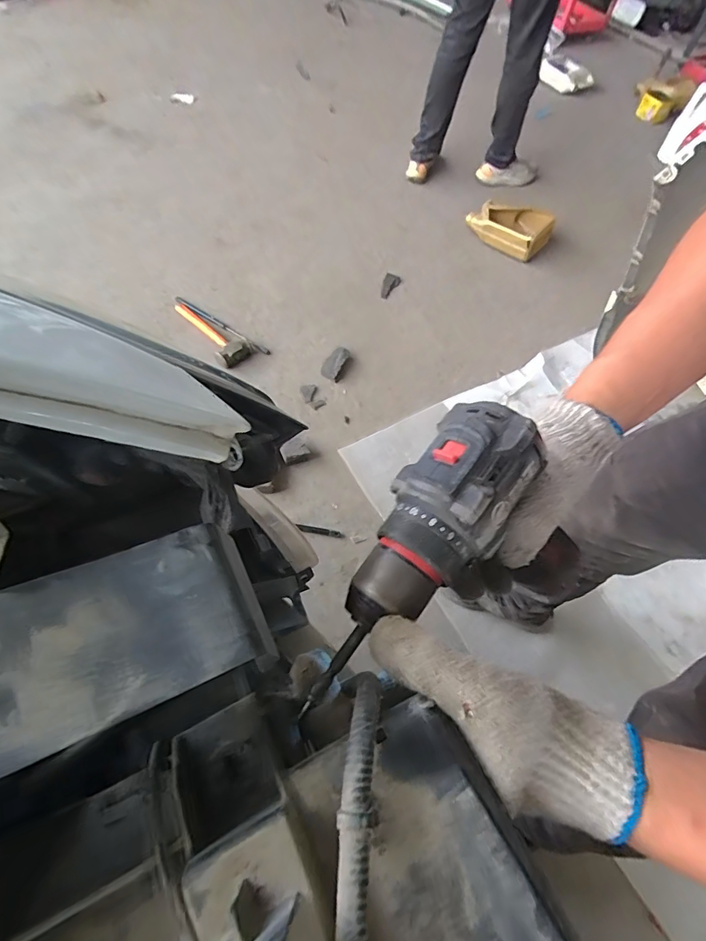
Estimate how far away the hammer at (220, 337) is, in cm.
144.4
